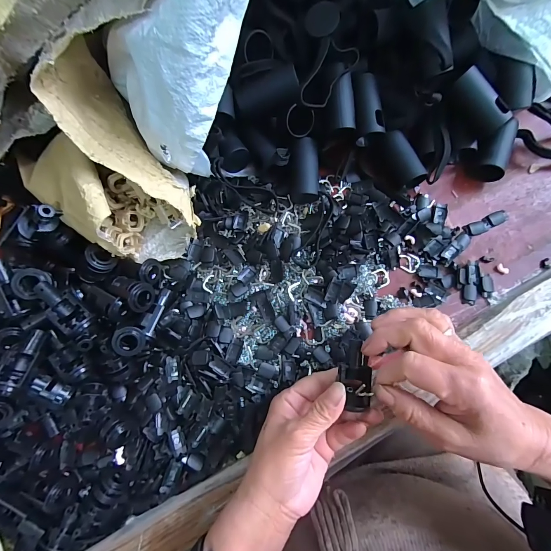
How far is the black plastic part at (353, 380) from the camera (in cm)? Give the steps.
Endpoints: (353, 339), (356, 413)
Physical span ~ 5.8 cm
Span in pixels = sqrt((356 - 353)**2 + (413 - 339)**2) = 74 px
Focal length ~ 310 px
Depth = focal length * physical span / span in pixels = 310 * 5.8 / 74 = 24.3 cm
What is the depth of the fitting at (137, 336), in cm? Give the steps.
Endpoints: (111, 344), (171, 291)
Physical span ~ 7.7 cm
Span in pixels = sqrt((171 - 111)**2 + (344 - 291)**2) = 80 px
Depth = focal length * physical span / span in pixels = 310 * 7.7 / 80 = 29.8 cm
